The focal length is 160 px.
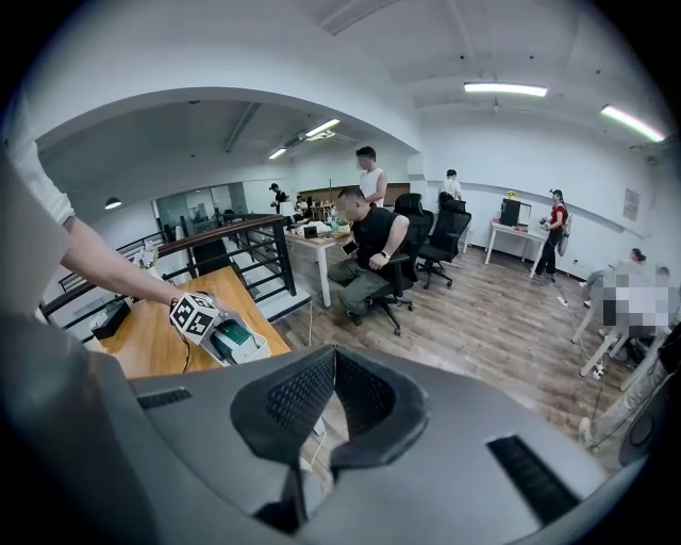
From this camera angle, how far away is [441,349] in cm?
112.1

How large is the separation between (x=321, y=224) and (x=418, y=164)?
327.2 centimetres

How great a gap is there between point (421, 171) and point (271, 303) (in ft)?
13.446

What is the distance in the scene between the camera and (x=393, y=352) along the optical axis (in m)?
1.174

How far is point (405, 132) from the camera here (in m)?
2.390

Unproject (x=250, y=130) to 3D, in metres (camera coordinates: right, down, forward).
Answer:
(-2.539, -4.081, 3.542)

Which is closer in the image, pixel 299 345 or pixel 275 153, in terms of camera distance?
pixel 299 345

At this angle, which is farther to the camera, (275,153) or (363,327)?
(275,153)

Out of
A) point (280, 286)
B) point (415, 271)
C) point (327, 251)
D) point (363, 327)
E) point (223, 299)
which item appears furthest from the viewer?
point (327, 251)

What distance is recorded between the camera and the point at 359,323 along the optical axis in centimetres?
149.0

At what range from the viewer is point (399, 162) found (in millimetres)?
3639

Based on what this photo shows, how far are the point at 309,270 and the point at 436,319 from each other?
6.534 ft

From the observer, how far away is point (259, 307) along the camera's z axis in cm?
166.1

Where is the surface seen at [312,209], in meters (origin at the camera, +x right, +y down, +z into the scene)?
(-1.011, -2.471, 6.454)

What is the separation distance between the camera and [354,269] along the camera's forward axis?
55.40 inches

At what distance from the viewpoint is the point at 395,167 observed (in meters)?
3.776

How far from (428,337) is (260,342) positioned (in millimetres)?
1403

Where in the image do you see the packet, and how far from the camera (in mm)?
(236, 334), 345 mm
